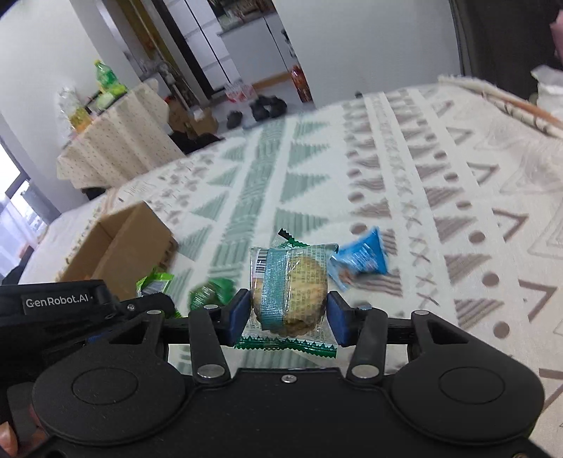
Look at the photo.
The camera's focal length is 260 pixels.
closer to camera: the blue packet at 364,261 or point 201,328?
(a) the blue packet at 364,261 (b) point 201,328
(b)
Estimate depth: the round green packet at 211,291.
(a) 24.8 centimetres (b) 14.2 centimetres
(a)
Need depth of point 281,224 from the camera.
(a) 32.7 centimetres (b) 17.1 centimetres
(a)
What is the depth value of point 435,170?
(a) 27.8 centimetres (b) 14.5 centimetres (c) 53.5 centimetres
(a)
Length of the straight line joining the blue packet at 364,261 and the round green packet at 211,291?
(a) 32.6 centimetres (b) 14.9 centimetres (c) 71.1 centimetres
(b)
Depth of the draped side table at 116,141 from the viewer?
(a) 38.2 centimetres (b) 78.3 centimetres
(b)
